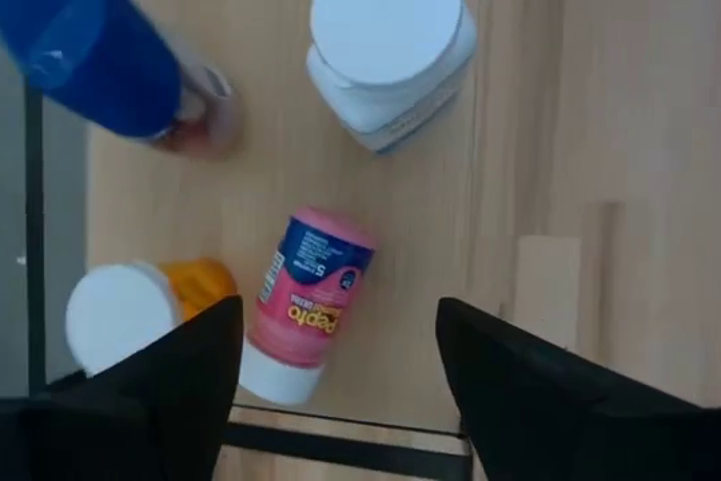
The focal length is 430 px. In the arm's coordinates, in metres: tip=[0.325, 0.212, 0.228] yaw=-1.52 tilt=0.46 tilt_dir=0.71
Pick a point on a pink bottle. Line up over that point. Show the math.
Pink bottle: pixel (305, 306)
Where the gripper would land: (391, 288)
Offset right in the image ≈ -0.028 m
Offset up in the image ≈ -0.004 m
Image right, in the arm's axes = (cos(yaw), sin(yaw)) = (cos(-1.52), sin(-1.52)) = (0.051, -0.999)
Image up, in the arm's axes = (-sin(yaw), cos(yaw)) = (0.999, 0.051)
Move = offset right × image right + offset up × image up = -0.028 × (0.051, -0.999) + (-0.004) × (0.999, 0.051) = (-0.005, 0.028) m
Goal = tip + move = (0.325, 0.212) + (-0.005, 0.028) = (0.320, 0.240) m
Length of the move = √((-0.005)² + 0.028²) = 0.028 m
Lined up before moving (within 0.02 m)? 0.028 ≥ 0.02, so no
